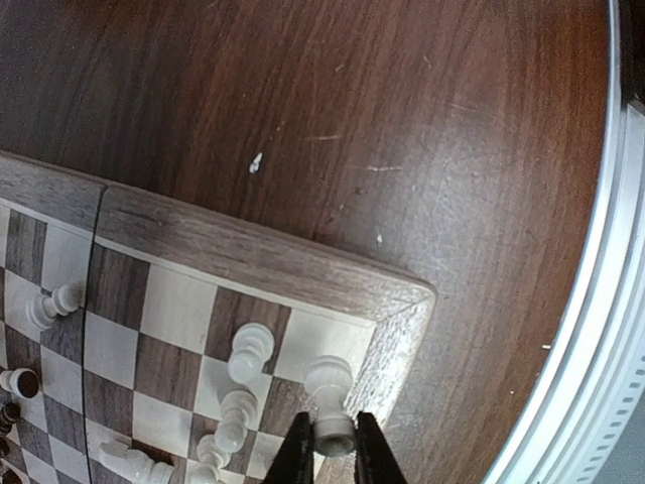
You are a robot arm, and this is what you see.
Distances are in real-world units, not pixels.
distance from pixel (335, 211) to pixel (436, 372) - 96 millimeters
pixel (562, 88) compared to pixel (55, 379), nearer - pixel (55, 379)
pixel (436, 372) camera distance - 161 millimeters
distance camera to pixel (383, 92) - 142 millimeters
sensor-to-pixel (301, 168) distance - 144 millimeters
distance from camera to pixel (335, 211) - 148 millimeters
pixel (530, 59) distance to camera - 143 millimeters
